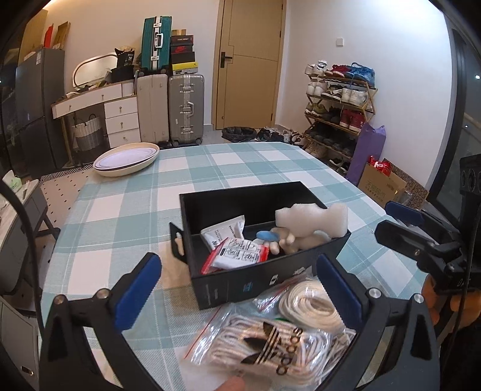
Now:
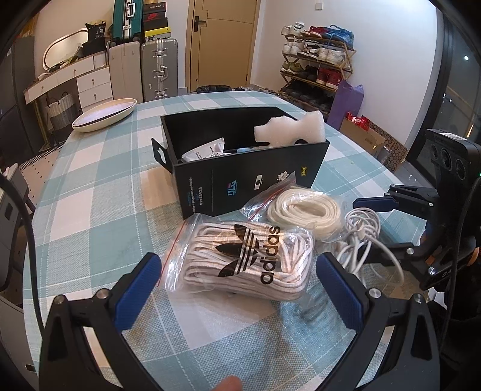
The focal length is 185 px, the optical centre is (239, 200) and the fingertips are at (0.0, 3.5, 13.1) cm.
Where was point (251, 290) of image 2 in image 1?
[264, 376]
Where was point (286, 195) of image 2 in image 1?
[299, 288]
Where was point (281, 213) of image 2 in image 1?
[292, 310]
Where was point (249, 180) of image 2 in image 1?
[264, 279]
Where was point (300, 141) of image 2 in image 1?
[320, 230]
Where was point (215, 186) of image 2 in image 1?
[231, 287]
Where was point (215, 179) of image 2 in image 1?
[231, 283]
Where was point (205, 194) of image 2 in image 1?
[220, 292]
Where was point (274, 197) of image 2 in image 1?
[287, 289]
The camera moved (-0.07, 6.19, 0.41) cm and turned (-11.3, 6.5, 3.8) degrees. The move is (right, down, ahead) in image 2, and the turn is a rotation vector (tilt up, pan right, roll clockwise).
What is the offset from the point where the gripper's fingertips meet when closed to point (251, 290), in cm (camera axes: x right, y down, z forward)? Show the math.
In image 1: (264, 376)
Lens distortion: too large to triangulate
Estimated depth ≈ 11.3 cm
Right of the camera ≈ 0.8 cm
Down from the camera ≈ 6.1 cm
Offset = (right, down, depth) - fingertips = (0.8, 6.1, 11.3) - (0.0, 3.5, 13.1) = (0.8, 2.6, -1.8) cm
If I closed now, would that point be between the fingertips? no
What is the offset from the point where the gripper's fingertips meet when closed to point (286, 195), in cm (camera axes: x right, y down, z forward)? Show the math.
In image 1: (299, 288)
Lens distortion: too large to triangulate
Estimated depth ≈ 20.0 cm
Right of the camera = (x - centre x) · depth / focal length = (286 - 239) · 20.0 / 185 = 5.1 cm
Down from the camera = (y - centre y) · depth / focal length = (195 - 200) · 20.0 / 185 = -0.5 cm
Offset = (right, down, depth) - fingertips = (5.1, -0.5, 20.0) - (0.0, 3.5, 13.1) = (5.1, -4.0, 6.9) cm
If I closed now, would that point be between the fingertips? no
